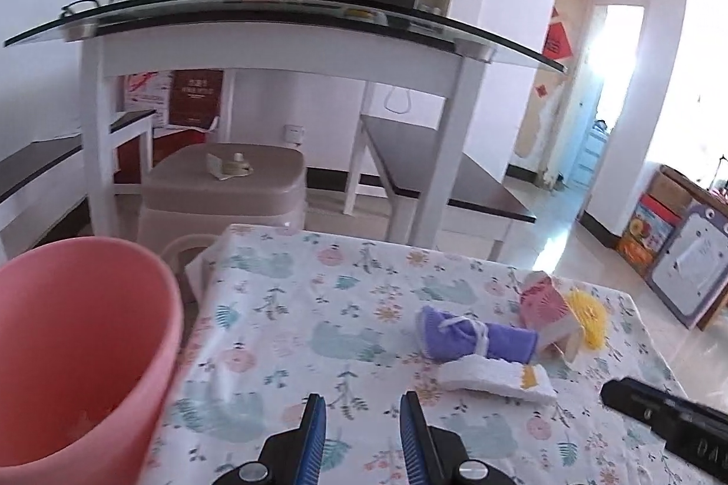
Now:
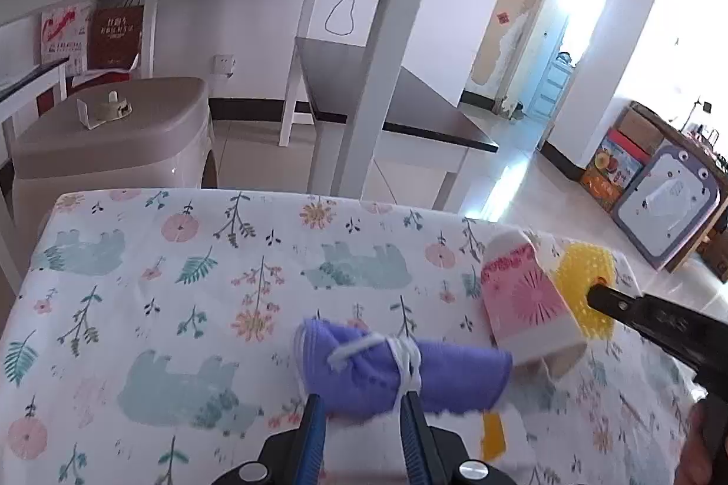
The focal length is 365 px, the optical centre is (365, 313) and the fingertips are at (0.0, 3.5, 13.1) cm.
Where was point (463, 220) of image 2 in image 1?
[508, 267]
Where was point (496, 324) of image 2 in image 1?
[529, 325]
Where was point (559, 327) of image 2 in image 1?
[567, 321]
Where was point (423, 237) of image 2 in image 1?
[483, 277]
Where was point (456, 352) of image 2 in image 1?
[506, 328]
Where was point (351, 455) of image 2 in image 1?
[453, 373]
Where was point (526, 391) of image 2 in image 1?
[550, 366]
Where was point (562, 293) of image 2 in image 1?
[571, 305]
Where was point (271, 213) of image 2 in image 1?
[388, 255]
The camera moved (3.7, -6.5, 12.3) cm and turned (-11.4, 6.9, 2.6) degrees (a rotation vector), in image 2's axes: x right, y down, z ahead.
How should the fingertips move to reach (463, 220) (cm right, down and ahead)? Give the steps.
In image 1: (508, 267)
Lens distortion: small
Without the rotation = (508, 267) rotated by (11.4, -6.9, -2.6) degrees = (461, 188)
Disparity in y = 188 − 220 = -32 px
Pixels from centre = 188 − 313 = -125 px
Depth = (focal length × move down − pixels from centre × move ahead) ÷ disparity = (365 × (-6.5) − (-125) × 12.3) ÷ (-32) = (-2372.5 − (-1537.5)) ÷ (-32) = -835 ÷ (-32) = 26.1 cm
Right of the camera ≈ 7.5 cm
Down from the camera ≈ -7.1 cm
Offset = (right, down, depth) − fingertips = (7.5, -7.1, 26.1) − (0.0, 3.5, 13.1) = (7.5, -10.6, 13.0) cm
Would closing now pinch that exact spot? no
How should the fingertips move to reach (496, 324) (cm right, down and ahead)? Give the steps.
In image 1: (529, 325)
Lens distortion: small
Without the rotation = (529, 325) rotated by (11.4, -6.9, -2.6) degrees = (479, 247)
Disparity in y = 247 − 324 = -77 px
Pixels from centre = 247 − 313 = -66 px
Depth = (focal length × move down − pixels from centre × move ahead) ÷ disparity = (365 × (-6.5) − (-66) × 12.3) ÷ (-77) = (-2372.5 − (-811.8)) ÷ (-77) = -1560.7 ÷ (-77) = 20.3 cm
Right of the camera ≈ 7.6 cm
Down from the camera ≈ 0.6 cm
Offset = (right, down, depth) − fingertips = (7.6, 0.6, 20.3) − (0.0, 3.5, 13.1) = (7.6, -2.9, 7.2) cm
Would closing now pinch that exact spot? no
